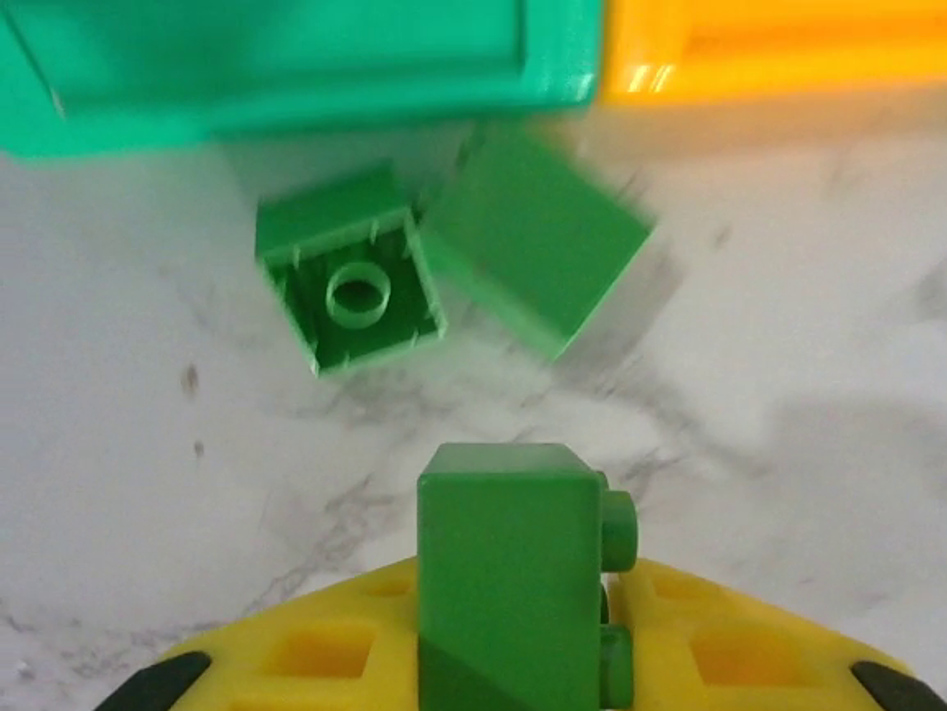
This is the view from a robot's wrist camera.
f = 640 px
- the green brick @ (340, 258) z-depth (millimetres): 133
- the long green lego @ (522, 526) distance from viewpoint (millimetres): 67
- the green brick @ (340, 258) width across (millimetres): 30
